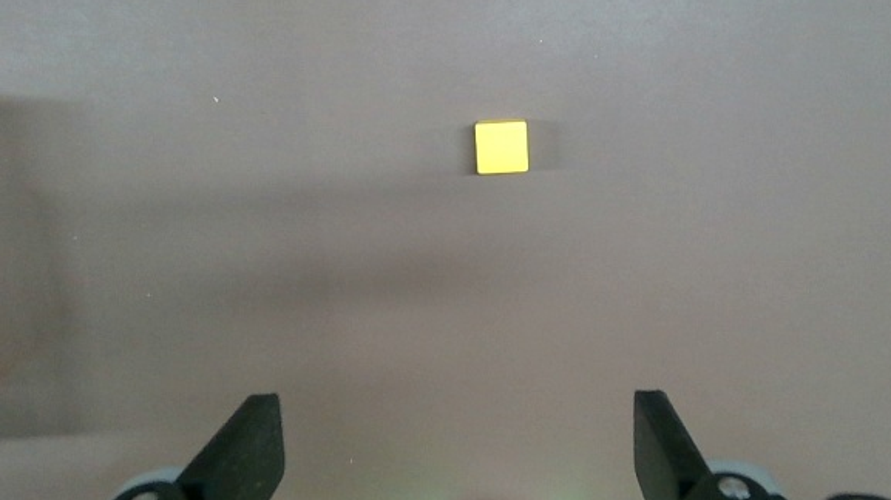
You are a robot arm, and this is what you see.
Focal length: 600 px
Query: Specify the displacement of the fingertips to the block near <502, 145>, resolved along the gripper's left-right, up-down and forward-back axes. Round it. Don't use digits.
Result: right two centimetres / up five centimetres / forward forty-four centimetres
